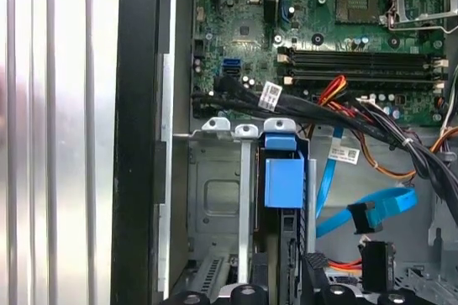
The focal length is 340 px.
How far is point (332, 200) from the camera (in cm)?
33.7
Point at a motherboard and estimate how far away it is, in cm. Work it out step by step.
Pixel: (294, 14)
Endpoints: (193, 30), (442, 30)
Span in pixels = 442 - 193 = 249 px
True span ≈ 24.1 cm
Depth = focal length * true span / span in pixels = 340 * 24.1 / 249 = 32.9 cm
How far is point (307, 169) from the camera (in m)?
0.191
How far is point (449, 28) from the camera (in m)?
0.311
